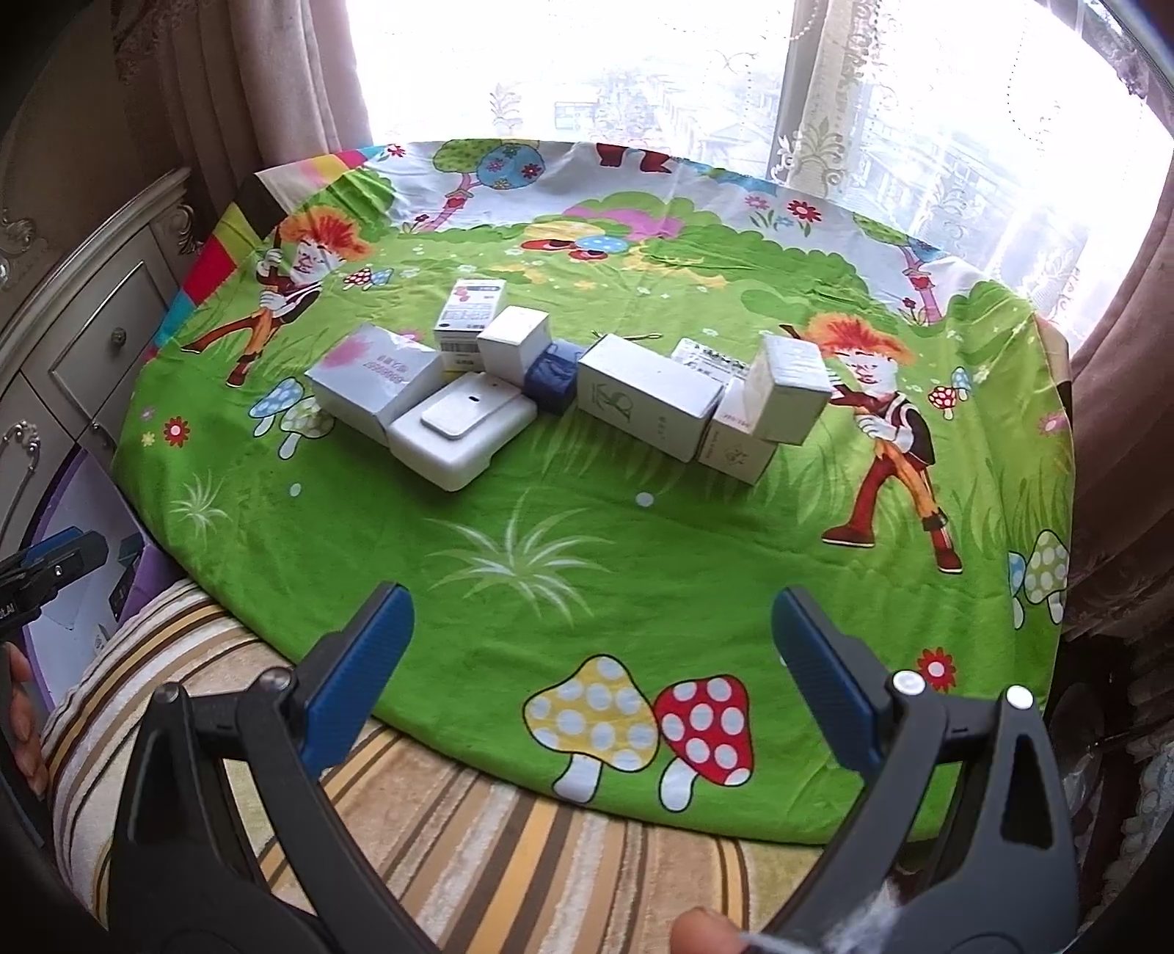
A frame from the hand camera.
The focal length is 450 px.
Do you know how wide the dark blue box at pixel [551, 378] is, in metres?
around 0.032 metres
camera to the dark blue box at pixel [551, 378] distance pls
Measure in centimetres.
around 28.5 centimetres
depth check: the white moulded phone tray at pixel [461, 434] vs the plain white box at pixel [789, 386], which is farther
the white moulded phone tray
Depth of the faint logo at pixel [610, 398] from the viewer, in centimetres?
around 27.3 centimetres
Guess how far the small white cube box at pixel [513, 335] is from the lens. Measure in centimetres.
around 27.5 centimetres
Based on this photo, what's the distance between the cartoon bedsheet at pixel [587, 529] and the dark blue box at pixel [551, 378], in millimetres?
around 100 millimetres
